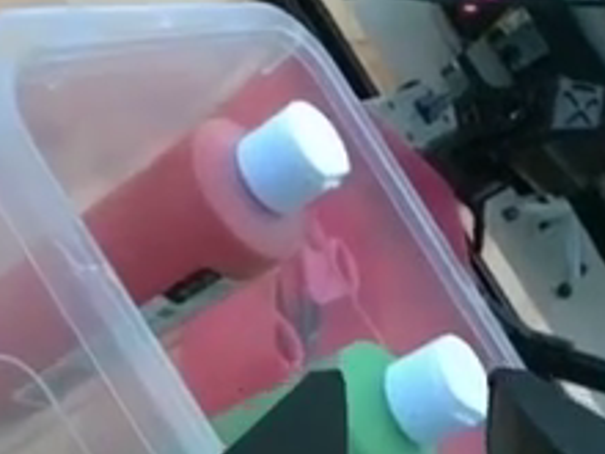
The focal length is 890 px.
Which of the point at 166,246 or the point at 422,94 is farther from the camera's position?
the point at 422,94

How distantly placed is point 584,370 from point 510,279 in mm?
166

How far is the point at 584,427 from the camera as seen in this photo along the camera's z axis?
0.281ft

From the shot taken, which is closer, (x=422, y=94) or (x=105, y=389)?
(x=105, y=389)

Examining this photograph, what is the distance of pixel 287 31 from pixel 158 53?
0.257 ft

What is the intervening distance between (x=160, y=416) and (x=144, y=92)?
125mm

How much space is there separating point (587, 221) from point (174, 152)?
945mm

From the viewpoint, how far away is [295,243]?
279 millimetres

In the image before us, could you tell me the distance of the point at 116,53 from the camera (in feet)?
0.793

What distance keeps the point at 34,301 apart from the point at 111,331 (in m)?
0.030

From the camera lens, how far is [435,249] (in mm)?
341

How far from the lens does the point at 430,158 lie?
0.684 m

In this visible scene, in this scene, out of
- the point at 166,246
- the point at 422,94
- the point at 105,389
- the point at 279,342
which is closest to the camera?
the point at 105,389

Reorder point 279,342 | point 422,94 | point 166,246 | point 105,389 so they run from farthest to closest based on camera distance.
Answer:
1. point 422,94
2. point 279,342
3. point 166,246
4. point 105,389

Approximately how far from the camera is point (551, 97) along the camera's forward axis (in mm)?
620

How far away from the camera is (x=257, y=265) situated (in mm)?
270

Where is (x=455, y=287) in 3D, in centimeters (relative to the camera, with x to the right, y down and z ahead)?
(5.9, 2.3, 34.1)

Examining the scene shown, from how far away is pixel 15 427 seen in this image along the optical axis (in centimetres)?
22.2

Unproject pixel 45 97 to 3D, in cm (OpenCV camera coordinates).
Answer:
(-6.5, -3.2, 22.8)

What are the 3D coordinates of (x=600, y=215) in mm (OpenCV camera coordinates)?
(376, -14, 1104)

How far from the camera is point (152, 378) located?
185mm

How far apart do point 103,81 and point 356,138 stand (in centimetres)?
12.3
